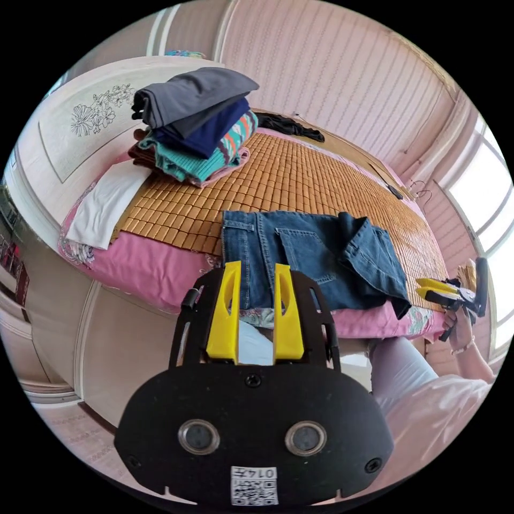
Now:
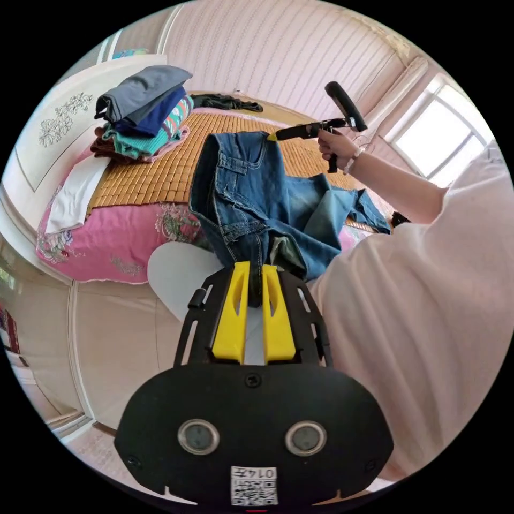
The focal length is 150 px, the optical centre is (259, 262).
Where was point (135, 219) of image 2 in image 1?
[171, 267]
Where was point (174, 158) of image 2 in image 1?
[230, 189]
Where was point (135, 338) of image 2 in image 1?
[148, 356]
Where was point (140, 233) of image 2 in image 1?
[175, 289]
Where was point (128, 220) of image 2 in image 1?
[162, 266]
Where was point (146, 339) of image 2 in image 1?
[160, 361]
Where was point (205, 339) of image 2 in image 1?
on the gripper
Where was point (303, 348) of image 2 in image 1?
on the gripper
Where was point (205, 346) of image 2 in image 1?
on the gripper
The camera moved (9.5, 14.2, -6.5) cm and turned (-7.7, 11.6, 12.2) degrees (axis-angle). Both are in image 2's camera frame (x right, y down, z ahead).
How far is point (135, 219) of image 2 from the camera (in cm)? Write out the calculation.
In image 1: (171, 267)
Lens distortion: too large to triangulate
Depth ≈ 32.5 cm
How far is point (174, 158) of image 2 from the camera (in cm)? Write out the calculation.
In image 1: (230, 189)
Lens distortion: too large to triangulate
Depth ≈ 43.5 cm
